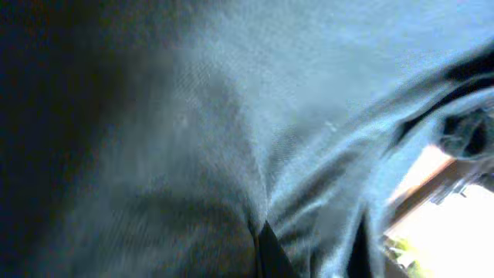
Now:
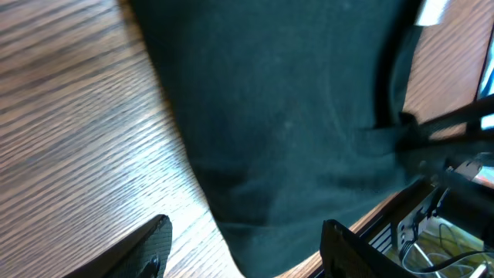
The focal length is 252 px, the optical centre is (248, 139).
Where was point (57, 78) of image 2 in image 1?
out of view
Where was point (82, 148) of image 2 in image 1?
out of view
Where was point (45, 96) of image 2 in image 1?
out of view
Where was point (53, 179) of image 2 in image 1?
out of view
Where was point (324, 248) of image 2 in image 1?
on the gripper
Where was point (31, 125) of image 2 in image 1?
out of view
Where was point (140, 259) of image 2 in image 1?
on the gripper
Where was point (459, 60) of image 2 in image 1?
out of view
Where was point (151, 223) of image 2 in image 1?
on the gripper
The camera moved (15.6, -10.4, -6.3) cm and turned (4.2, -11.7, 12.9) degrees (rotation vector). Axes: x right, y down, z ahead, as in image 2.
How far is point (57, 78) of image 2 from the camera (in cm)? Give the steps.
In image 1: out of view, so can't triangulate
Estimated depth ≈ 11.8 cm
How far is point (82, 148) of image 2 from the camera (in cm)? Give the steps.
In image 1: out of view, so can't triangulate
Estimated depth ≈ 13.5 cm
